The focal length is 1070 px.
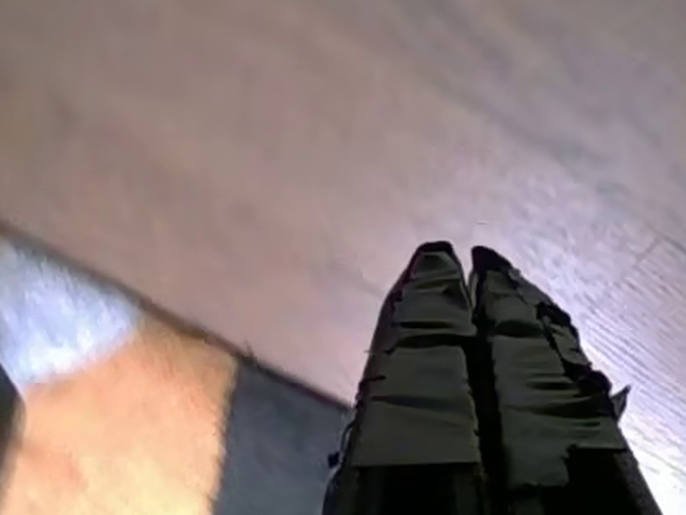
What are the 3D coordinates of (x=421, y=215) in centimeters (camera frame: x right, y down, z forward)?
(4.7, -2.4, 64.7)

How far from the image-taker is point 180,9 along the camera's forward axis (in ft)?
1.949

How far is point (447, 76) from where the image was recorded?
1.985 feet

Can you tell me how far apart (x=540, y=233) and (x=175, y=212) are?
22.1 centimetres

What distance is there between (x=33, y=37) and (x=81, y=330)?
187 mm

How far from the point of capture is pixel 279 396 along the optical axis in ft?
2.312

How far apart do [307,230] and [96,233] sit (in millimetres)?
129

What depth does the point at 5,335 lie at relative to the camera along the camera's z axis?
0.690m

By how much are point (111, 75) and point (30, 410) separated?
241mm

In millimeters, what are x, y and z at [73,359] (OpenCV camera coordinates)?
(-175, 67, 693)

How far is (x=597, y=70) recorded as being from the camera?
1.963 feet

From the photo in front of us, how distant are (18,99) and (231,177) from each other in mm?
128

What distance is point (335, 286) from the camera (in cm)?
66.8

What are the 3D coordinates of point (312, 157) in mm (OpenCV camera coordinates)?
(-18, -57, 631)

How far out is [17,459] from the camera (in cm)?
73.2

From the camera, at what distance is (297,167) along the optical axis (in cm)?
63.4

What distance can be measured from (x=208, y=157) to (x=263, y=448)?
20.9 centimetres

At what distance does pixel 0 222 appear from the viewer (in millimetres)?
659
